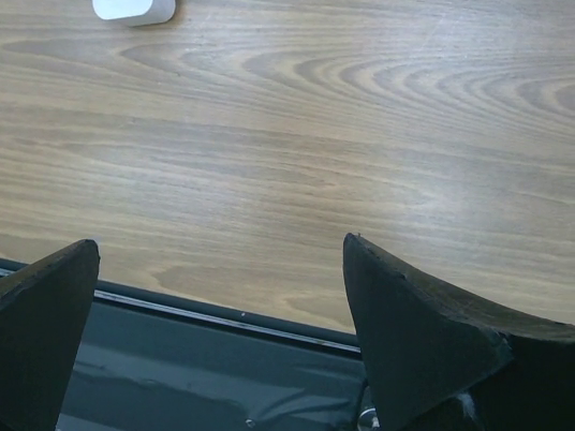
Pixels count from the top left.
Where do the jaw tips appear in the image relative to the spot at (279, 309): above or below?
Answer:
above
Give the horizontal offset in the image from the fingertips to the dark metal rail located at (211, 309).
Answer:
left by 0.012 m
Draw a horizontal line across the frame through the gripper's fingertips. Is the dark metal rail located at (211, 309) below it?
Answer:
yes
